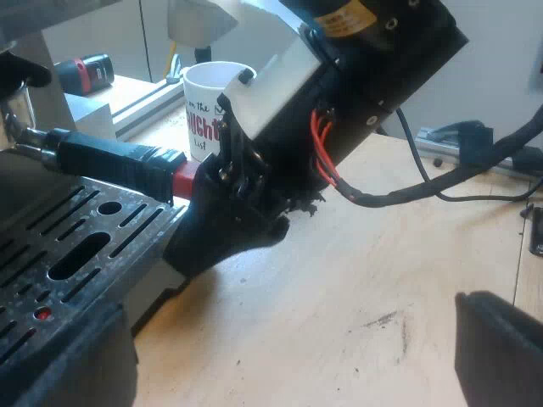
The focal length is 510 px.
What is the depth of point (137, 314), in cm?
37.0
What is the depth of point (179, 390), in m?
0.354
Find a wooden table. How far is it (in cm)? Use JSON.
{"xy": [356, 280], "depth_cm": 44.7}
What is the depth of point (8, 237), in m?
0.391
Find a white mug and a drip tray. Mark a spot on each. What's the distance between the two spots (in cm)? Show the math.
White mug: pixel (204, 110), depth ≈ 55.5 cm
Drip tray: pixel (76, 246), depth ≈ 38.8 cm
Difference across the image ≈ 15.4 cm
Depth difference = 55.5 − 38.8 = 16.7 cm
Distance = √(difference across the image² + depth difference²) = √(15.4² + 16.7²) = 22.7 cm
